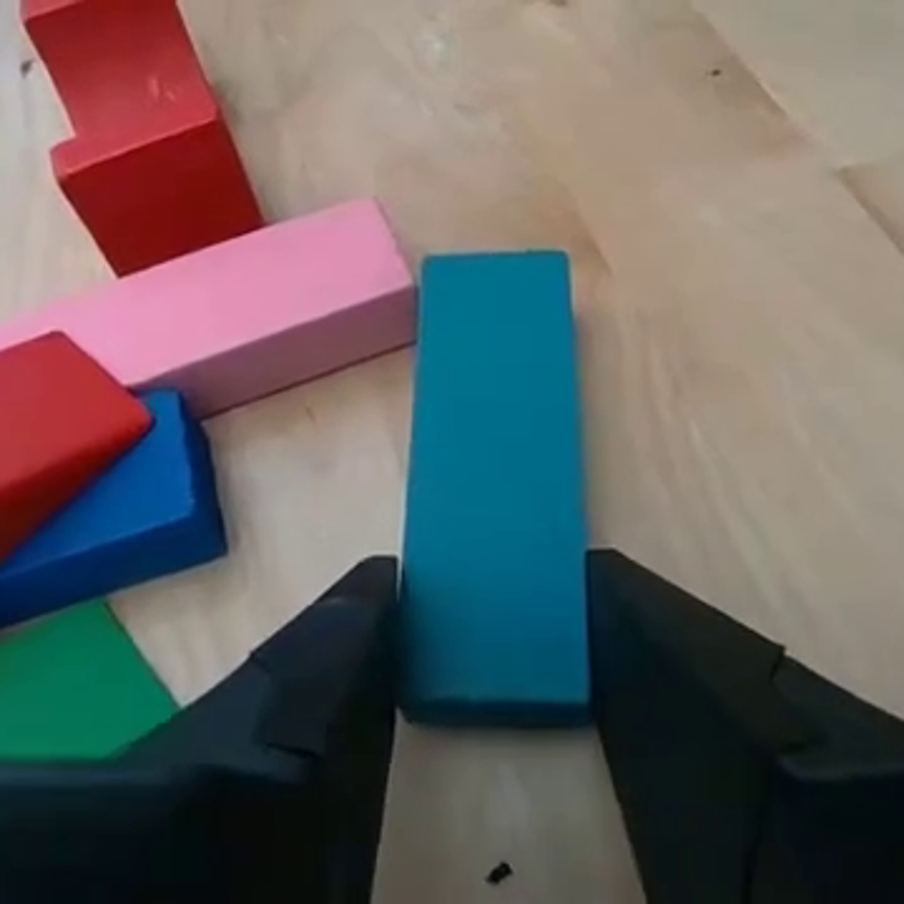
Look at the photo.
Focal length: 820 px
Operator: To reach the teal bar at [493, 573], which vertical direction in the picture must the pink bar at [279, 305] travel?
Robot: Down
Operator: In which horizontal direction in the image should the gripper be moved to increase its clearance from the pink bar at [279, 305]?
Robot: Right
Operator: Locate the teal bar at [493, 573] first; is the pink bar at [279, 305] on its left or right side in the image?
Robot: Left
